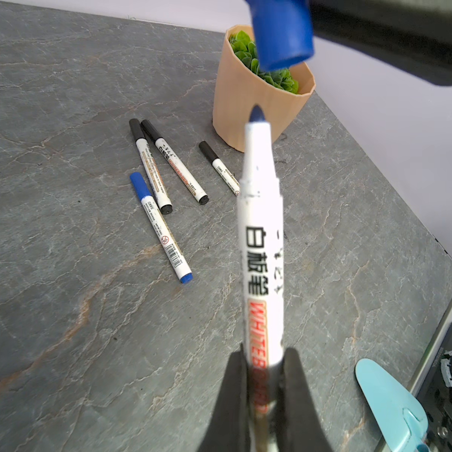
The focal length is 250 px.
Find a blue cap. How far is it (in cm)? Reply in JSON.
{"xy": [283, 35], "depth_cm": 5.6}
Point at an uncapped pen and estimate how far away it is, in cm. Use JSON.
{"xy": [259, 242], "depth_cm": 6.9}
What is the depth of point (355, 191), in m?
0.50
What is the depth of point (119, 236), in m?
0.27
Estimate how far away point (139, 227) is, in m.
0.28
